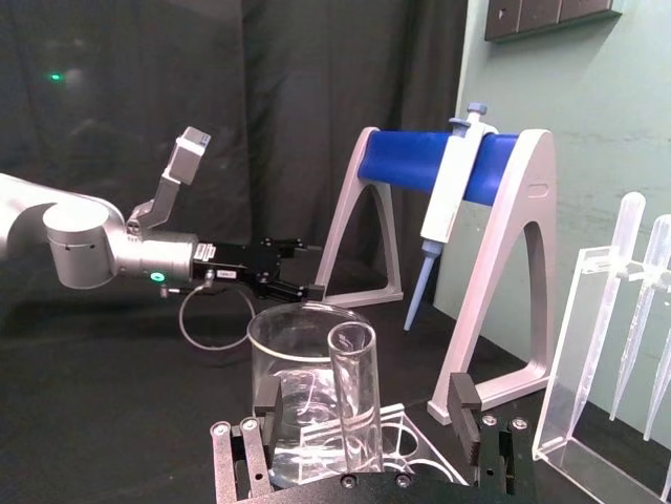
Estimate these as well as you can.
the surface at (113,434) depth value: 0.364 meters
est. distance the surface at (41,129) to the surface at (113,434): 0.645 meters
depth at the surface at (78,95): 0.752 meters
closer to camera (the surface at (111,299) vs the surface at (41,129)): the surface at (111,299)
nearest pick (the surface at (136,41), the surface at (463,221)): the surface at (136,41)
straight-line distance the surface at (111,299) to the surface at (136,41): 0.480 meters
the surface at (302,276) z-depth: 0.808 meters
